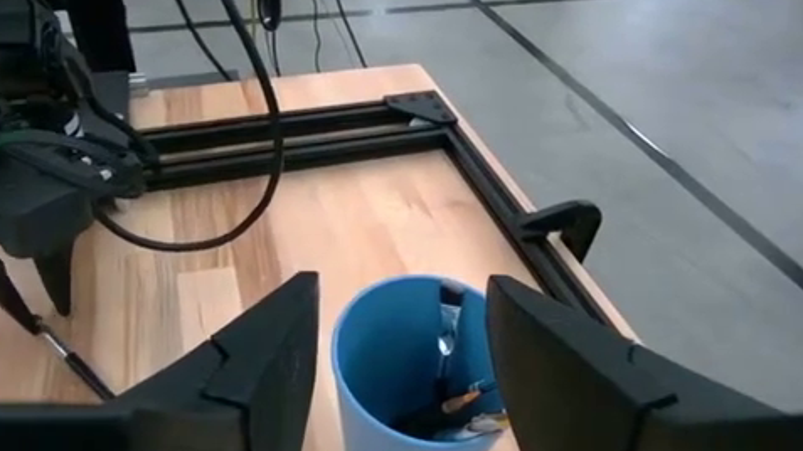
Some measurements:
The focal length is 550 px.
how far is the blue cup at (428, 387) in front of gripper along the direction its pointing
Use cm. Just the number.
14.2

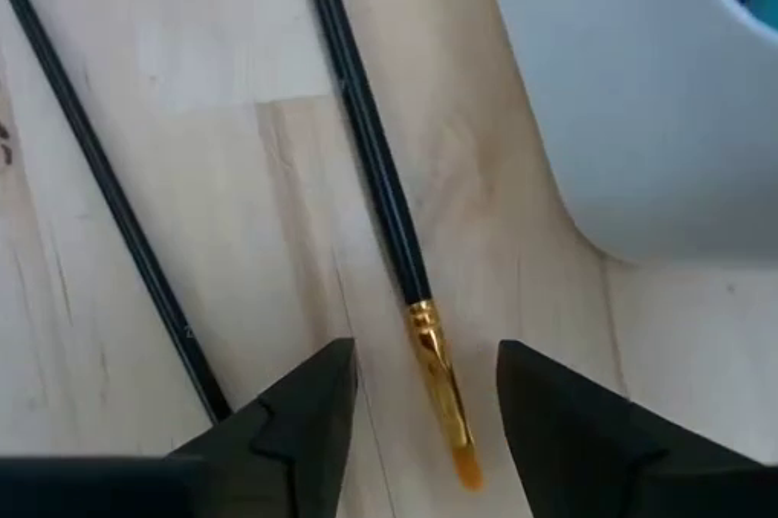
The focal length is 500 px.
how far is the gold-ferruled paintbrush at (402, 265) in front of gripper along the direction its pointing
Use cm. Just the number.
0.8

